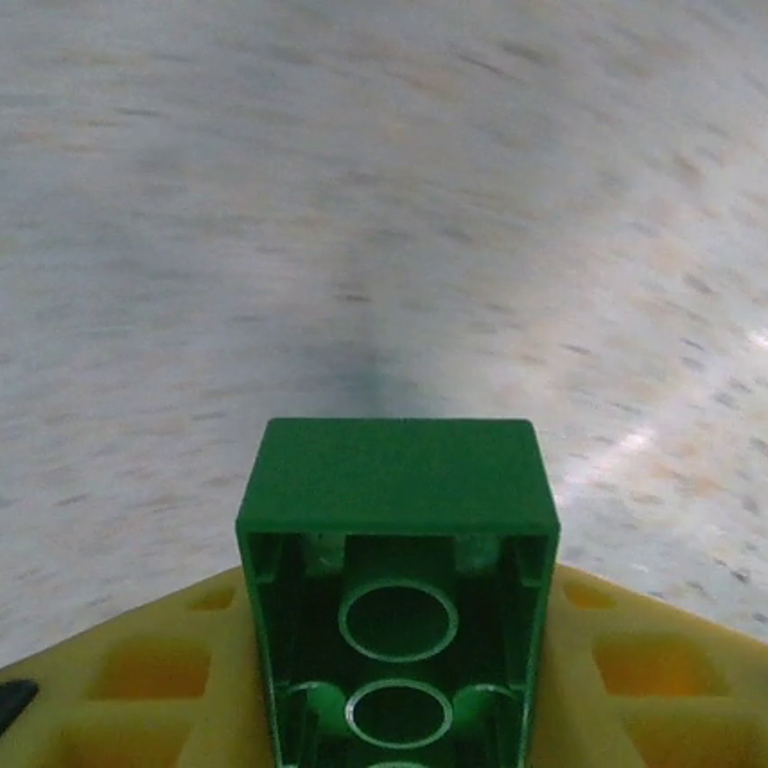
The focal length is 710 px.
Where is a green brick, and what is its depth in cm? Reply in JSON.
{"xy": [431, 607], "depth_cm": 7.5}
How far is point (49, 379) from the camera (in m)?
0.15
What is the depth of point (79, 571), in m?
0.16
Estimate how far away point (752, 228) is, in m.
0.12
